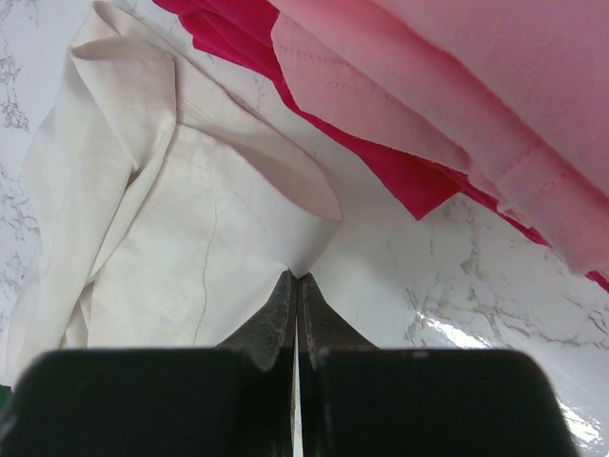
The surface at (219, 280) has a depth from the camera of 9.3 inches.
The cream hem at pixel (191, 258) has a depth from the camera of 9.6 inches.
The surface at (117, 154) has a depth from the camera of 9.1 inches.
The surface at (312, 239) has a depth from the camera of 6.9 inches.
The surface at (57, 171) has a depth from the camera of 9.9 inches.
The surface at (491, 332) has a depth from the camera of 6.0 inches.
